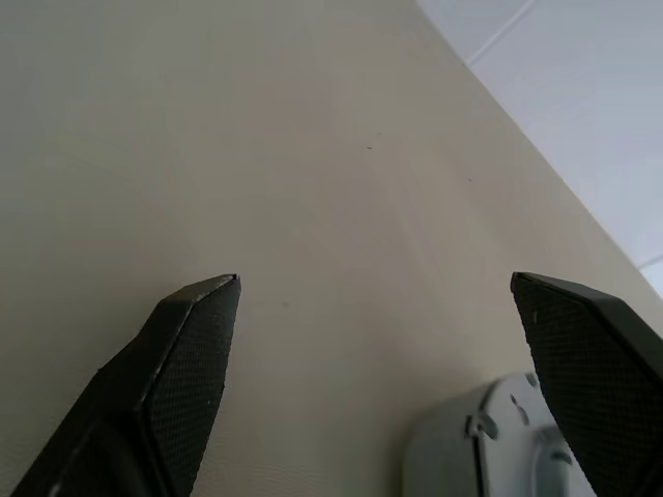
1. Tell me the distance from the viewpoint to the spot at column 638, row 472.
0.062 m
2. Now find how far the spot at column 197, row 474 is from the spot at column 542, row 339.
0.076 m
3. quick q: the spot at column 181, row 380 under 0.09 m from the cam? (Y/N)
Y
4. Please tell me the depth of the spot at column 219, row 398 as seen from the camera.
0.086 m
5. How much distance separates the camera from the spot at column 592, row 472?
0.072 m
